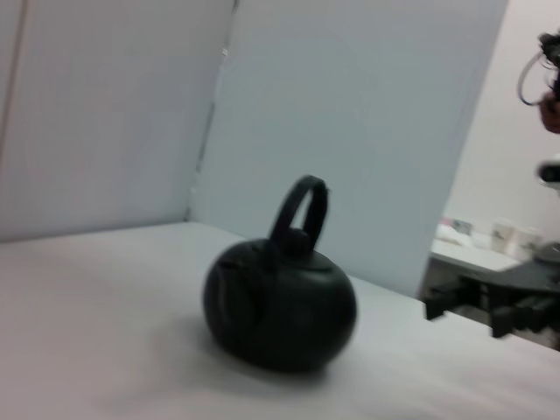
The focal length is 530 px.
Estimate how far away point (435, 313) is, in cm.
44.0
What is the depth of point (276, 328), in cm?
40.2
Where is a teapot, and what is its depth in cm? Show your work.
Pixel: (280, 302)
Edges: (249, 240), (347, 342)
Size in pixels = √((347 − 249)² + (342 − 240)²) = 141 px
Real size ≈ 11.6 cm
Distance from the camera = focal length × real size ÷ size in pixels = 530 × 11.6 ÷ 141 = 43.6 cm
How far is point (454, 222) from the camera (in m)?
2.52
